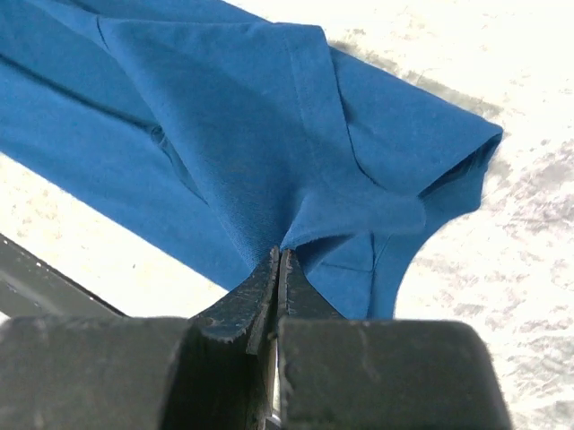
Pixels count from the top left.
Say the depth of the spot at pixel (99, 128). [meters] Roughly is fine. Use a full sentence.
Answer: Measured from the camera, the spot at pixel (99, 128) is 0.31 meters away.
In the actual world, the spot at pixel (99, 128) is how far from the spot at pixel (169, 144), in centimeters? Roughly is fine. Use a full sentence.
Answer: The Euclidean distance from the spot at pixel (99, 128) to the spot at pixel (169, 144) measures 8 centimeters.
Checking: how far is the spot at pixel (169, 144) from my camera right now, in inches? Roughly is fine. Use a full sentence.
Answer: The distance from the camera to the spot at pixel (169, 144) is 11 inches.
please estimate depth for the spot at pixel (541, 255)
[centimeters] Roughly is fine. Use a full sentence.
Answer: The spot at pixel (541, 255) has a depth from the camera of 24 centimeters.
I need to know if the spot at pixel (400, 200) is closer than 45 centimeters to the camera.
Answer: yep
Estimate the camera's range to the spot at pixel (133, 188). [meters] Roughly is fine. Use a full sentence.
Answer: Seen from the camera, the spot at pixel (133, 188) lies at a depth of 0.32 meters.
